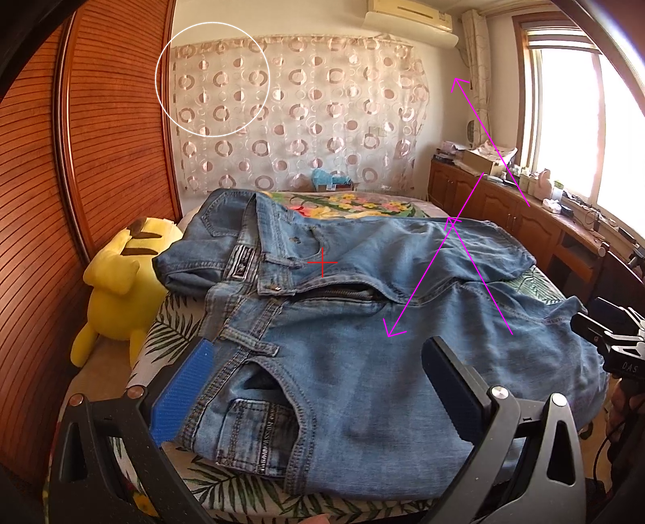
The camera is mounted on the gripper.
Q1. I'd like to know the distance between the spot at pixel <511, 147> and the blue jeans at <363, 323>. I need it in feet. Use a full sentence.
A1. The straight-line distance between the spot at pixel <511, 147> and the blue jeans at <363, 323> is 7 feet.

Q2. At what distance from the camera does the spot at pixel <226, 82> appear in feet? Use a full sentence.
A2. The range from the camera to the spot at pixel <226, 82> is 5 feet.

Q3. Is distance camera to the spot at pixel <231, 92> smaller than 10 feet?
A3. Yes

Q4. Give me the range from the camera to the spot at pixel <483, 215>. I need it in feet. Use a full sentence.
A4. Along the camera's viewing axis, the spot at pixel <483, 215> is 5 feet out.

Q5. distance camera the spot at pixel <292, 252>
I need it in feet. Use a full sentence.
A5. Judging by eye, the spot at pixel <292, 252> is 1 foot from the camera.

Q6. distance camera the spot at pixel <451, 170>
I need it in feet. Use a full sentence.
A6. Along the camera's viewing axis, the spot at pixel <451, 170> is 6 feet out.

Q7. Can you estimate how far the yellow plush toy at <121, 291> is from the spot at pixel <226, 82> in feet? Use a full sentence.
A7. As the crow flies, the spot at pixel <226, 82> to the yellow plush toy at <121, 291> is 6 feet.

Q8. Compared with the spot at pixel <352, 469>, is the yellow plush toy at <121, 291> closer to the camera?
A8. No

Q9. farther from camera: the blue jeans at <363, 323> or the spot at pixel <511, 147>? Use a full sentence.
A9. As for the blue jeans at <363, 323> and the spot at pixel <511, 147>, the farther away is the spot at pixel <511, 147>.

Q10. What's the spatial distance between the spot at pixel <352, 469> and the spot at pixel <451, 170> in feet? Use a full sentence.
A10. The spot at pixel <451, 170> lies at a distance from the spot at pixel <352, 469> of about 7 feet.

